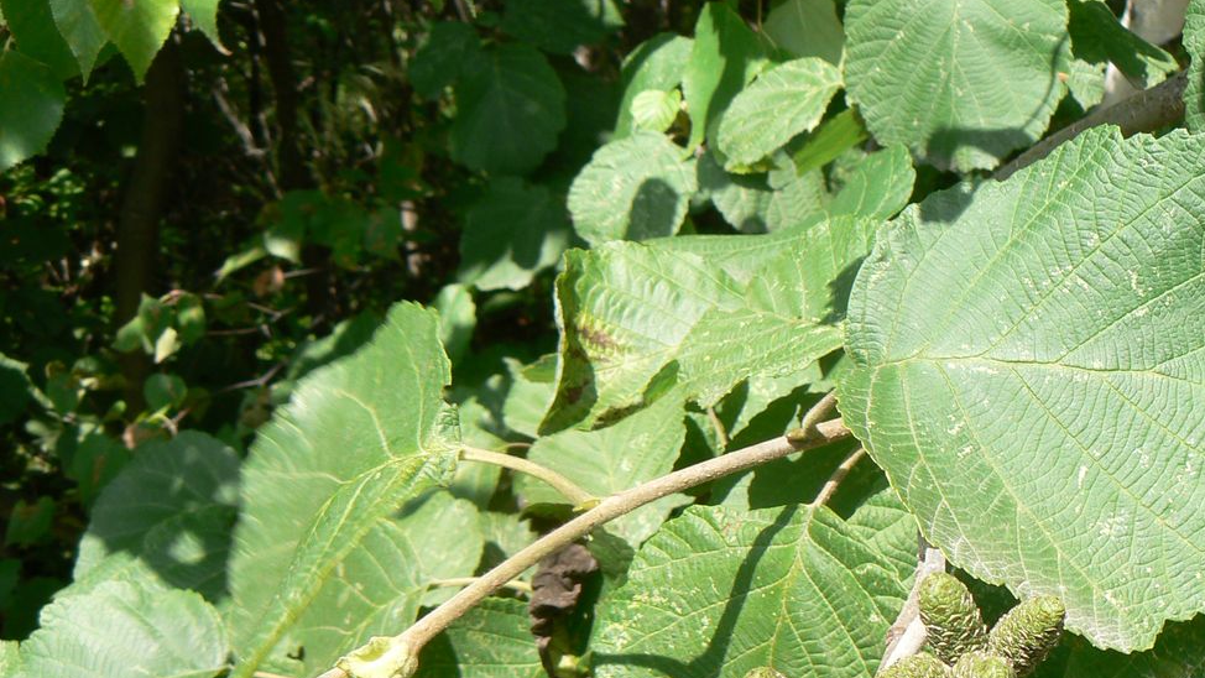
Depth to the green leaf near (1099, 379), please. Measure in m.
0.360 metres.
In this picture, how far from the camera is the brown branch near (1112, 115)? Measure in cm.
43.8 centimetres.
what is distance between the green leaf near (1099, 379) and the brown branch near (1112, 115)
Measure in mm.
102 millimetres.
